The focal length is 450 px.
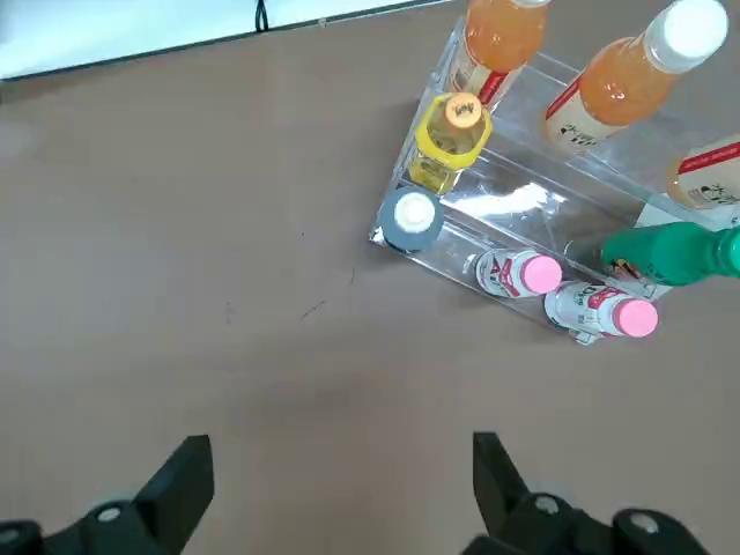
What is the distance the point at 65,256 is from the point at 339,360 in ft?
1.47

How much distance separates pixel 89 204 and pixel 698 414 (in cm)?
96.4

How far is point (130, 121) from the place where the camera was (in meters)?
0.67

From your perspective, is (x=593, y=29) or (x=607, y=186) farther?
(x=593, y=29)

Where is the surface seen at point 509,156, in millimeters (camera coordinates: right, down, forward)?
(164, -146, 531)

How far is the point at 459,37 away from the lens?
0.39 meters

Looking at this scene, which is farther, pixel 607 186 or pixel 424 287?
pixel 424 287

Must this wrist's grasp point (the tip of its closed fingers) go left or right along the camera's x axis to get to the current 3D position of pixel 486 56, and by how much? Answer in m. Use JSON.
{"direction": "right", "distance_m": 0.099}

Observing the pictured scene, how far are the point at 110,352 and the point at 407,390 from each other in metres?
0.46

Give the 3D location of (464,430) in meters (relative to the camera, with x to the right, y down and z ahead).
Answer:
(0.139, 0.227, 0.669)

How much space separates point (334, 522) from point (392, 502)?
9.4cm

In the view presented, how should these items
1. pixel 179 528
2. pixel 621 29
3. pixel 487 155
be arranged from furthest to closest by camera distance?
1. pixel 621 29
2. pixel 487 155
3. pixel 179 528

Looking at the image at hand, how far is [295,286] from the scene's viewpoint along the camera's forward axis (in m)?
0.67

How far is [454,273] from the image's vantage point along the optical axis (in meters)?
0.66

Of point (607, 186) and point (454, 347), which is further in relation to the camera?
point (454, 347)

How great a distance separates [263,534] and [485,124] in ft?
2.17

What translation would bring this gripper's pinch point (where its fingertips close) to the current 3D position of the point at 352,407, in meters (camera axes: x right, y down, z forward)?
(-0.021, 0.138, 0.518)

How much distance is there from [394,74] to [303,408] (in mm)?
514

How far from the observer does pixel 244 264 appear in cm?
67.1

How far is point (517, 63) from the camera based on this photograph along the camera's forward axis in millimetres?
355

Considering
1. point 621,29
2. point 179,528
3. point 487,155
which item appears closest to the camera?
point 179,528

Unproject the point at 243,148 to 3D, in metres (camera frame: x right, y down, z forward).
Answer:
(-0.191, -0.195, 0.665)

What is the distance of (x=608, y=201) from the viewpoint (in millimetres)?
578

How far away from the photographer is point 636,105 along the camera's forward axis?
1.079ft

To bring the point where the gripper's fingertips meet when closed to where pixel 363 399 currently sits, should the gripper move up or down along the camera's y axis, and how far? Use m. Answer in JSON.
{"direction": "down", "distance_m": 0.126}

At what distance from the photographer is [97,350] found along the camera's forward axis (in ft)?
2.24

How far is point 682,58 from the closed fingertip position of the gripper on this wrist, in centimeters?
30.0
